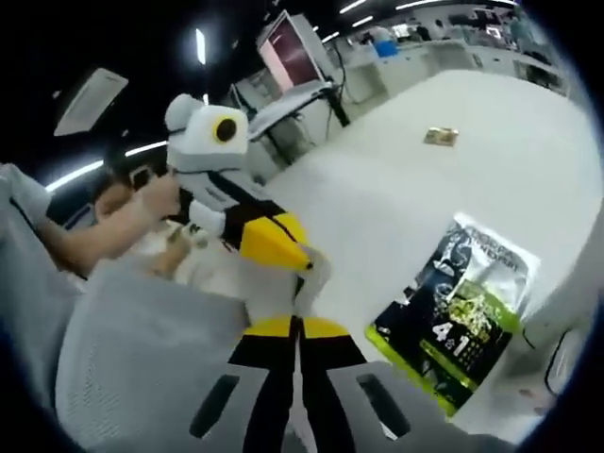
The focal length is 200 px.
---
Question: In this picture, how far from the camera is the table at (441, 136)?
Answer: roughly 0.266 metres

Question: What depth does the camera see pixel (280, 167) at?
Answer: roughly 1.732 metres

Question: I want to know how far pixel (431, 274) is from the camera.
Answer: roughly 0.151 metres

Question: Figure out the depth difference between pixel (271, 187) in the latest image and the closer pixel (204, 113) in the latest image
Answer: roughly 0.323 metres

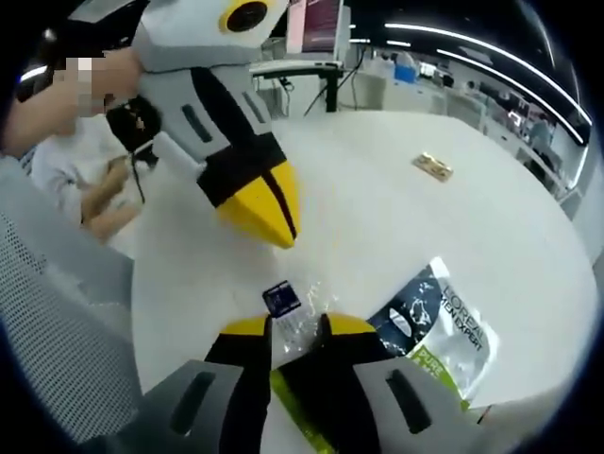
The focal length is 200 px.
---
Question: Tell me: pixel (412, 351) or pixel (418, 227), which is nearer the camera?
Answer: pixel (412, 351)

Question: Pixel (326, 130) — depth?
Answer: roughly 0.347 metres

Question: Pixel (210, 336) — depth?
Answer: roughly 0.112 metres

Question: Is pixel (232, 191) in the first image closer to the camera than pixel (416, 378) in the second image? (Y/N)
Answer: N

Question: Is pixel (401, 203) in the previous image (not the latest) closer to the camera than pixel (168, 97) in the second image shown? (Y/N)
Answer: N

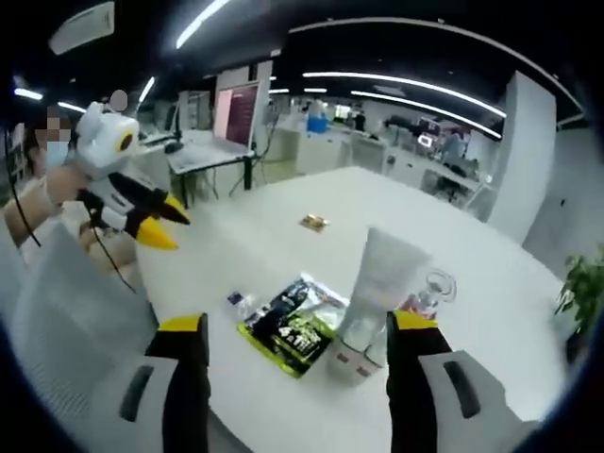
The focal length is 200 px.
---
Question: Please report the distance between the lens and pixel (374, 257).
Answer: roughly 0.162 metres

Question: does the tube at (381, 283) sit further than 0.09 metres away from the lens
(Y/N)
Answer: Y

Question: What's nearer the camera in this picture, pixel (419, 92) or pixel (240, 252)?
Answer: pixel (240, 252)

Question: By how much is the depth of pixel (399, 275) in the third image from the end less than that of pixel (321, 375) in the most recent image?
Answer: 0.031 metres

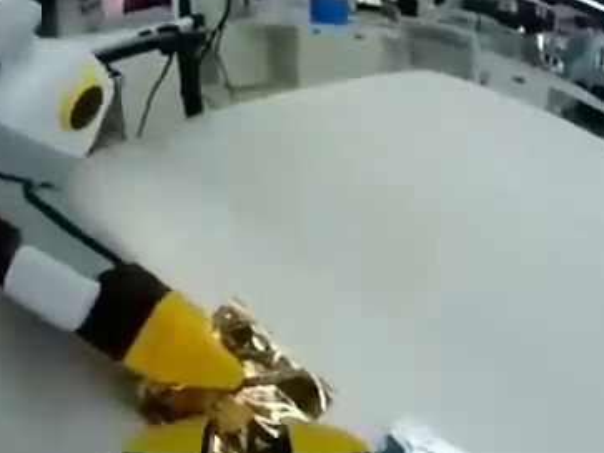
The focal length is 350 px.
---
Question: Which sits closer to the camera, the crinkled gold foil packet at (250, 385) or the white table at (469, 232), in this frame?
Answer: the crinkled gold foil packet

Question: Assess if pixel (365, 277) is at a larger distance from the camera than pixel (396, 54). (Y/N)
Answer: N

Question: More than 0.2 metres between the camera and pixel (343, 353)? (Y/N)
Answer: N

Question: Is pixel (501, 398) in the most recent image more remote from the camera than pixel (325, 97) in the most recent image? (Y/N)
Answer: N

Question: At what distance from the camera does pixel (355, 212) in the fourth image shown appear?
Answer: roughly 0.259 metres

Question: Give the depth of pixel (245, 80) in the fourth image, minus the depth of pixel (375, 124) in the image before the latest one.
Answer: -1.183 metres

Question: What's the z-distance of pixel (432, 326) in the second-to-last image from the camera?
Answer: roughly 0.081 metres

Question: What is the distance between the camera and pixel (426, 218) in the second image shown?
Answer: roughly 0.184 metres

